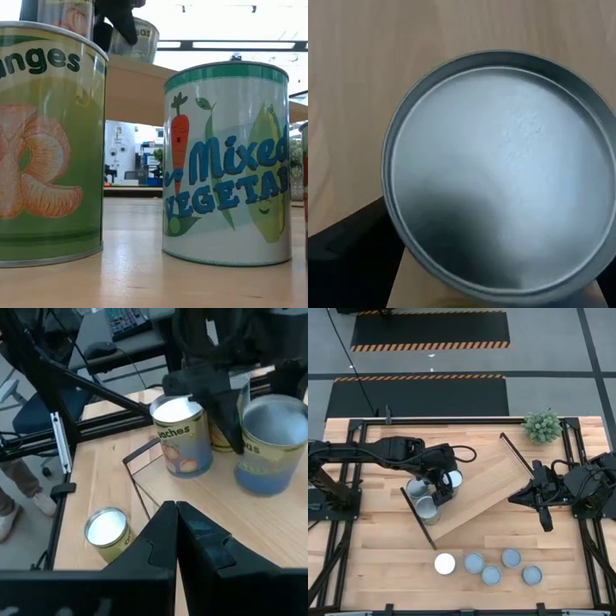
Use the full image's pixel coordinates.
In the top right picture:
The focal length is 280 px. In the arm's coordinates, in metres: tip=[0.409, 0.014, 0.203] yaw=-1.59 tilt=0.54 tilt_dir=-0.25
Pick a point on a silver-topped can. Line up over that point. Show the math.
Silver-topped can: at (508, 174)
Spot straight below the gripper: (497, 204)
Error right in the picture ≈ -0.004 m
Error up in the picture ≈ 0.008 m
Picture right, in the arm's axes = (cos(yaw), sin(yaw)) = (cos(-1.59), sin(-1.59)) = (-0.019, -1.000)
Picture up, in the arm's axes = (-sin(yaw), cos(yaw)) = (1.000, -0.019)
Move = error right × picture right + error up × picture up = -0.004 × (-0.019, -1.000) + 0.008 × (1.000, -0.019) = (0.008, 0.004) m
Goal = tip + move = (0.409, 0.014) + (0.008, 0.004) = (0.417, 0.018) m
Distance to move = √(0.008² + 0.004²) = 0.009 m
Lined up already (within 0.02 m)? 0.009 < 0.02, so yes
